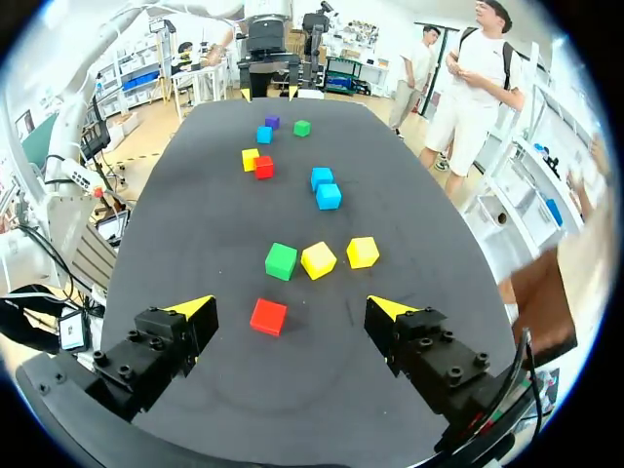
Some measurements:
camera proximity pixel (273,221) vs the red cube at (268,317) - The red cube at (268,317)
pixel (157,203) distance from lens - 30.8 centimetres
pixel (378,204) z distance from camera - 35.0 centimetres
